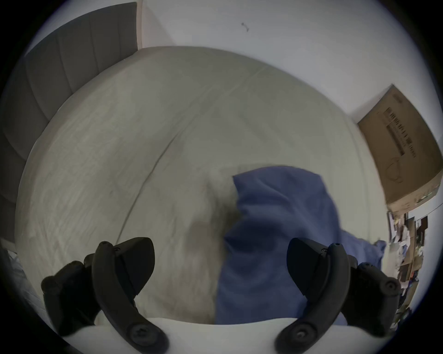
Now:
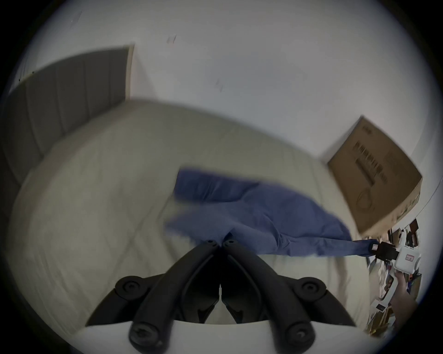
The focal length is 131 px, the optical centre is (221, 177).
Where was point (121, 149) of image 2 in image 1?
[138, 79]
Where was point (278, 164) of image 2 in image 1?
[317, 106]
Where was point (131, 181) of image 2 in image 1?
[152, 102]
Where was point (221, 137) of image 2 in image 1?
[254, 70]
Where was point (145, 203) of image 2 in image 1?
[170, 120]
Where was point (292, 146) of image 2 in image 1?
[326, 96]
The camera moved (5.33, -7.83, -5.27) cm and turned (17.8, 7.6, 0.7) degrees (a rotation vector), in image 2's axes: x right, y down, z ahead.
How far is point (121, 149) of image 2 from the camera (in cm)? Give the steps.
Match in image 1: (138, 79)
Lens distortion: too large to triangulate
Depth by eye ≈ 29.4 cm
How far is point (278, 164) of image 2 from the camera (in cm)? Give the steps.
Match in image 1: (317, 106)
Lens distortion: too large to triangulate
Depth by eye ≈ 47.4 cm
